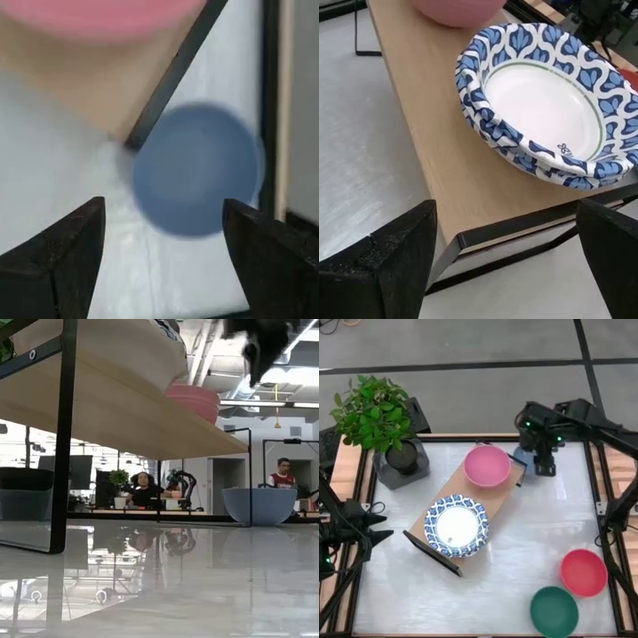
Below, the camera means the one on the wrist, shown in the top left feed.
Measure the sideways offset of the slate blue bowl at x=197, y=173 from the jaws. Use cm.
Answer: Around 7 centimetres right.
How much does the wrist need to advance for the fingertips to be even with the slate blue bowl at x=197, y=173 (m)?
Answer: That'd be 0.27 metres.
